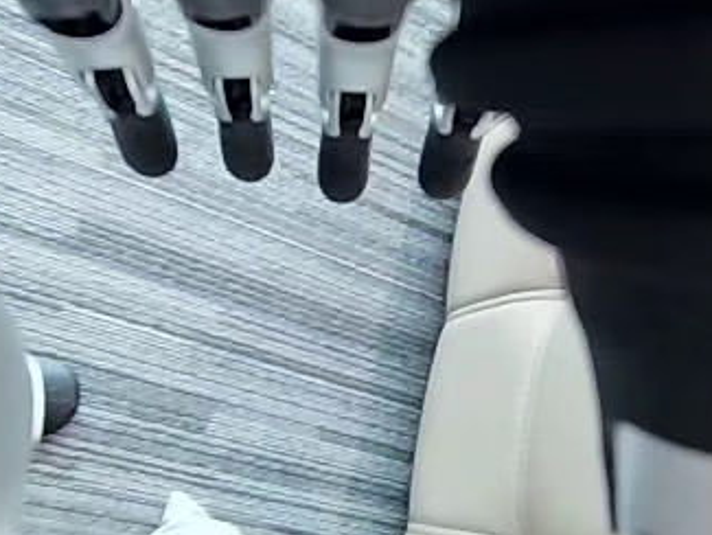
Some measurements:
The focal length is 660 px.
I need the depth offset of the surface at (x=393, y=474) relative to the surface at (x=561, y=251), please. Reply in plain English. by 580 millimetres
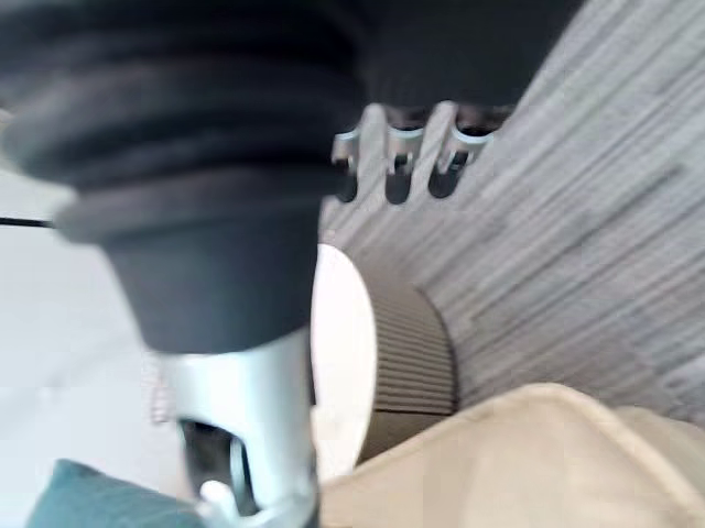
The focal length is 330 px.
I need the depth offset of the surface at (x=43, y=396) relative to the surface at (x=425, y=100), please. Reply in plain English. by 649 millimetres
